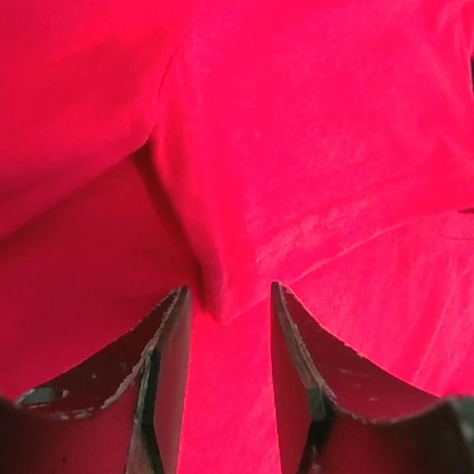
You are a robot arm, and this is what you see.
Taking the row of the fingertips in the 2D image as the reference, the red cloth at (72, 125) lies above it.
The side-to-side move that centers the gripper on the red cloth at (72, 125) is 3.5 cm to the left.
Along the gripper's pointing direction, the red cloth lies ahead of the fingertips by 1.3 cm.
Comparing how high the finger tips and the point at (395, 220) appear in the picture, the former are lower.
